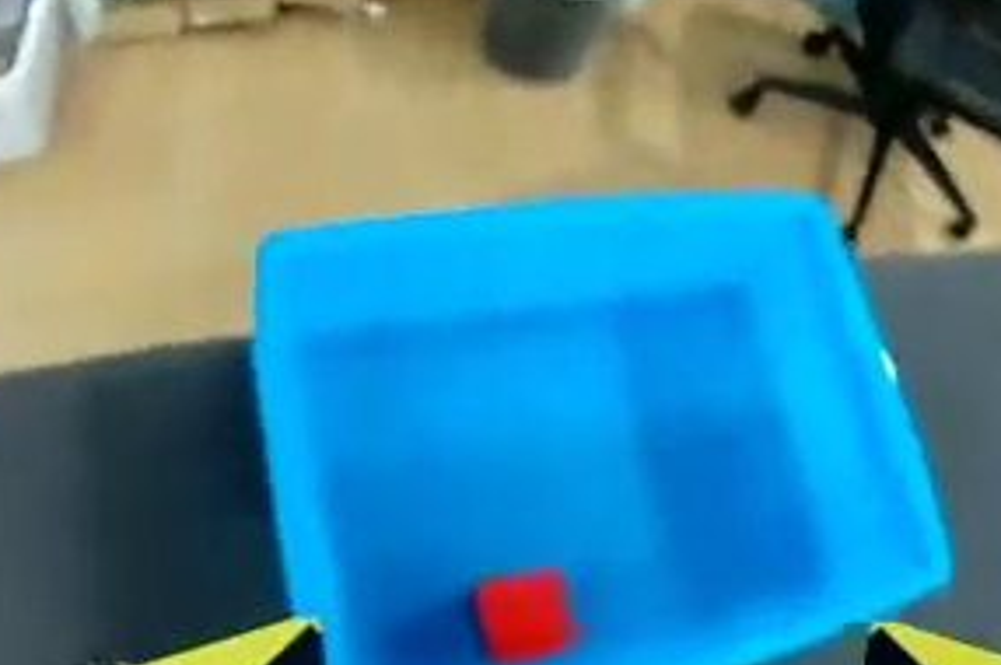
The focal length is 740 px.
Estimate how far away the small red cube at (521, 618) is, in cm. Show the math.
Physical size ≈ 3.2 cm
Edge pixels: (479, 629), (568, 607)
Size in the image = √((568 - 479)² + (629 - 607)²) = 92 px
Depth = focal length · physical size / size in the image = 740 · 3.2 / 92 = 25.7 cm
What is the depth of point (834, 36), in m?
1.57
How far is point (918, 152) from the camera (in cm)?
143.8
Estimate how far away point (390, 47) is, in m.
1.25
